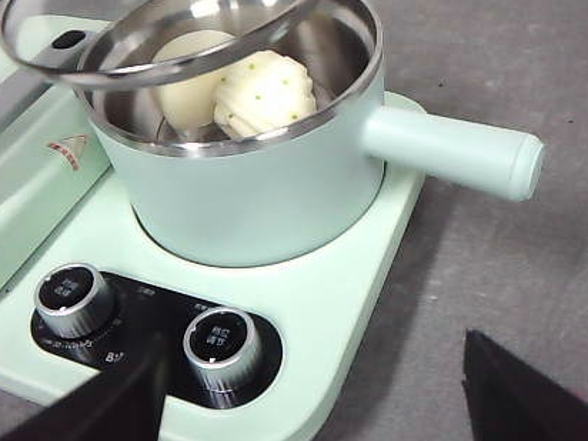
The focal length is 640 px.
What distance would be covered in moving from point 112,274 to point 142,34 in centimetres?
13.7

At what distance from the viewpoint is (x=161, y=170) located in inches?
11.72

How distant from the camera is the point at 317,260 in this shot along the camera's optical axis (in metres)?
0.337

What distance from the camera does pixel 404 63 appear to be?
538 mm

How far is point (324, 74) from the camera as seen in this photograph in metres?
0.355

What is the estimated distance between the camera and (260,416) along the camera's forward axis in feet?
0.929

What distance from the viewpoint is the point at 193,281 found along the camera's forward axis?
1.114 ft

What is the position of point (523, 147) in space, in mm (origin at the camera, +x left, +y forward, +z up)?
(-100, 279, 32)

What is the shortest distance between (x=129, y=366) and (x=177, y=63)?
0.195m

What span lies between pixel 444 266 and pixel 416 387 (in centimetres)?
8.3

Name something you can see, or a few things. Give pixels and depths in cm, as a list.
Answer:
- steamer [260,176]: 29.4 cm

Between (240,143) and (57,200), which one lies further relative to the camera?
(57,200)

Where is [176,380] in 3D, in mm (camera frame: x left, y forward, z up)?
(54, 300, -73)

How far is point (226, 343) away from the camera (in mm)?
288

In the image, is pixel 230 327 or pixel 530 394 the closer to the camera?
pixel 530 394

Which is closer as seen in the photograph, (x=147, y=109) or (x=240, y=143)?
(x=240, y=143)

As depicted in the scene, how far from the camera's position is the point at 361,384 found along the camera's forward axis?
347 millimetres

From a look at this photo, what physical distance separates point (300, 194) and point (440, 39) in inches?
12.21
